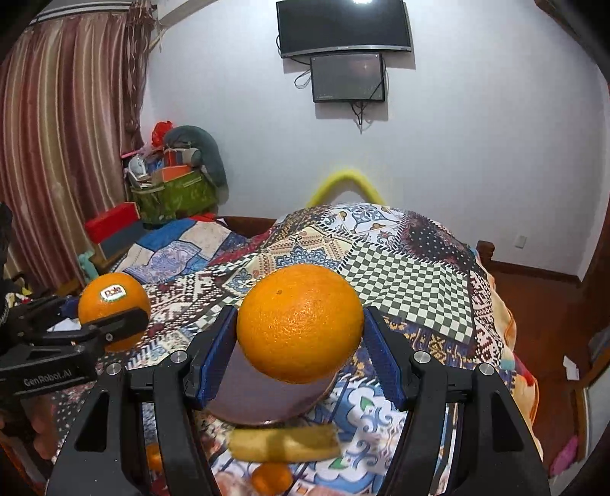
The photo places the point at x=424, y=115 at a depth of 970 millimeters.
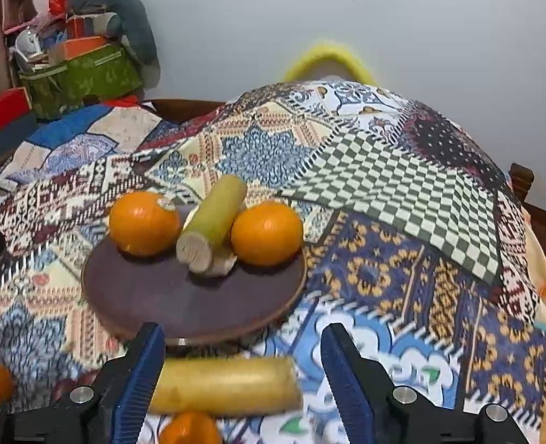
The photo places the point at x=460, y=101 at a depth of 1152 millimeters.
